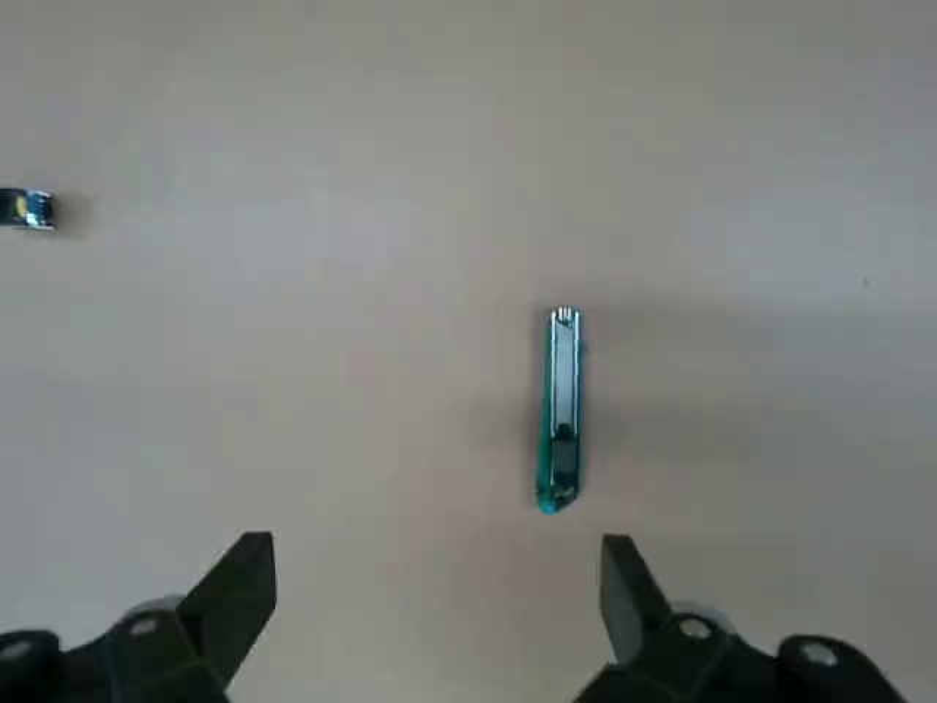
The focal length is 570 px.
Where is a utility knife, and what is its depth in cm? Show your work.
Location: (564, 412)
Endpoints: (557, 512), (562, 307)
Apparent span = √((562 − 557)² + (512 − 307)²) = 205 px
Actual span ≈ 16.9 cm
Distance from the camera = focal length × actual span / apparent span = 570 × 16.9 / 205 = 47.0 cm
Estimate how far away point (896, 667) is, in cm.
49.4
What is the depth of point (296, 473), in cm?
48.7
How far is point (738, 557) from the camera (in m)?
0.485
